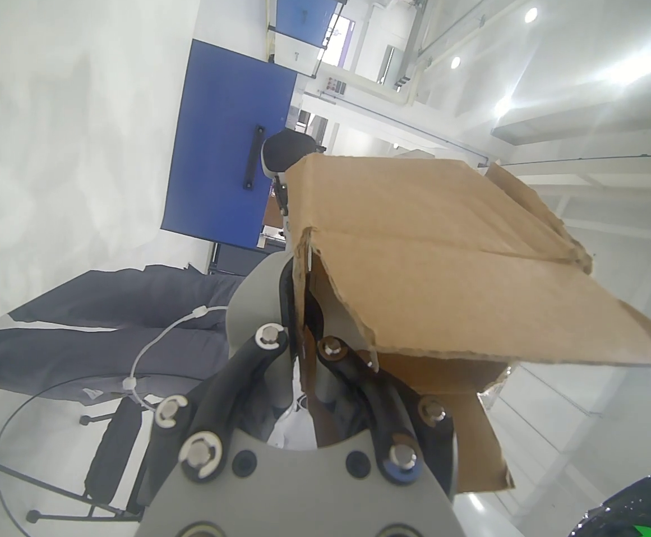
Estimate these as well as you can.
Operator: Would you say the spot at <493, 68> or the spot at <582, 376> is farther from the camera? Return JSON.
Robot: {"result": "spot at <493, 68>"}
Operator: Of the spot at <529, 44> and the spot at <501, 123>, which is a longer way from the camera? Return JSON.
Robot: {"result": "spot at <501, 123>"}
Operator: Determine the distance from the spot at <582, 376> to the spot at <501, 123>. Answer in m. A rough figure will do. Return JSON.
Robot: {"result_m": 4.9}
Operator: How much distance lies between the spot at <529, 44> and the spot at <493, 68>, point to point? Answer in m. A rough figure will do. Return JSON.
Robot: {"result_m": 0.8}
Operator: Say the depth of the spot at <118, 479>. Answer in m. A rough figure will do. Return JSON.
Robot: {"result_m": 1.0}
